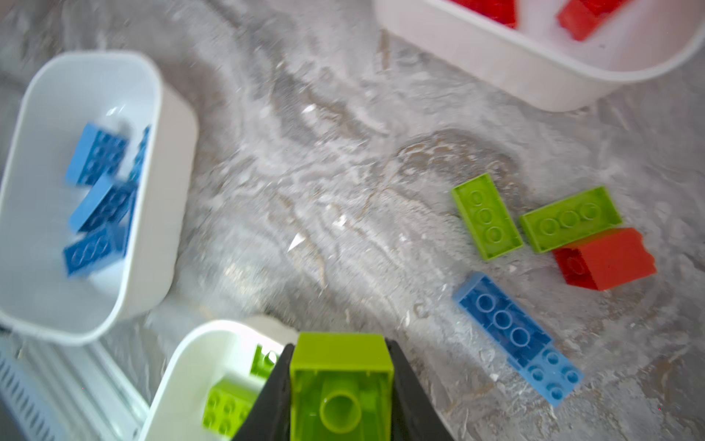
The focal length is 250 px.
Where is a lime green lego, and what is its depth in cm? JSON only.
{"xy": [581, 215], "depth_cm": 19.8}
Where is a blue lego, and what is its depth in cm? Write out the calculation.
Pixel: (101, 147)
Opposite edges: (85, 184), (107, 132)
Size in the image = √((107 - 85)² + (184 - 132)²) = 56 px
True size ≈ 6.0 cm
Distance = focal length · true size / size in the image = 250 · 6.0 / 56 = 26.8 cm
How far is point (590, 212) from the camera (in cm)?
19.9
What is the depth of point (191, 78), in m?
0.294
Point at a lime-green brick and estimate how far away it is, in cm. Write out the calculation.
Pixel: (476, 195)
Opposite edges: (468, 227), (506, 208)
Size in the image = √((506 - 468)² + (227 - 208)²) = 42 px
True size ≈ 3.5 cm
Distance = focal length · true size / size in the image = 250 · 3.5 / 42 = 20.8 cm
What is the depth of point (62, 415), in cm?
27.5
